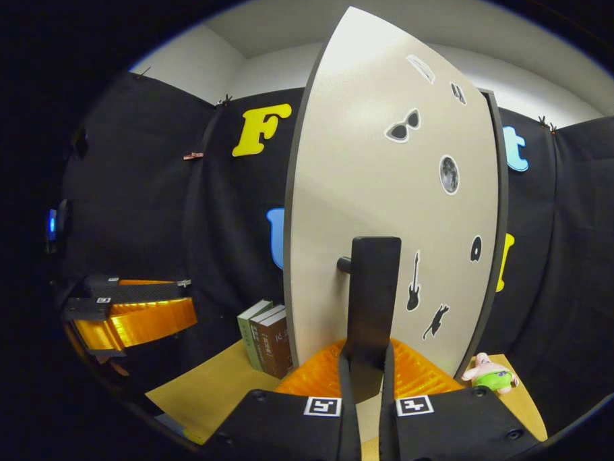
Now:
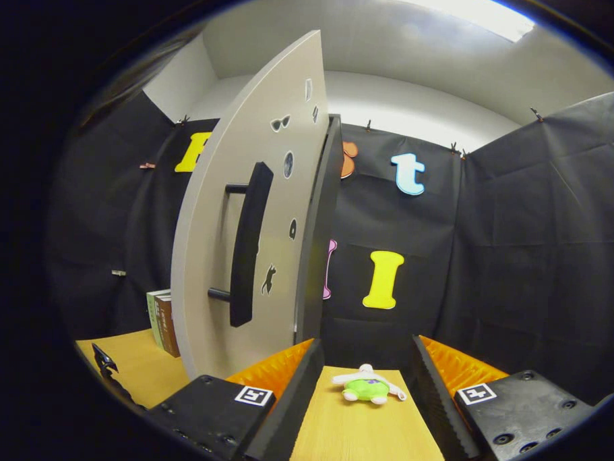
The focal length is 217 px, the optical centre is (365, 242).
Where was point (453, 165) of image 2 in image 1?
[546, 140]
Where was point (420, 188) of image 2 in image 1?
[525, 164]
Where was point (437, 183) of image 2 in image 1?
[536, 158]
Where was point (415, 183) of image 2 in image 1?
[520, 158]
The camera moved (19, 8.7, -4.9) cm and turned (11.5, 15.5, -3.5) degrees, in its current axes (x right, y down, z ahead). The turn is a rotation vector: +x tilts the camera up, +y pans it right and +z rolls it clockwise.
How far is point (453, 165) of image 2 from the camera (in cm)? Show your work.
Match in image 1: (546, 140)
Lens distortion: too large to triangulate
Estimated depth: about 86.1 cm
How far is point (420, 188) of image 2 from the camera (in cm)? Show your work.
Match in image 1: (525, 164)
Lens distortion: too large to triangulate
Estimated depth: about 82.1 cm
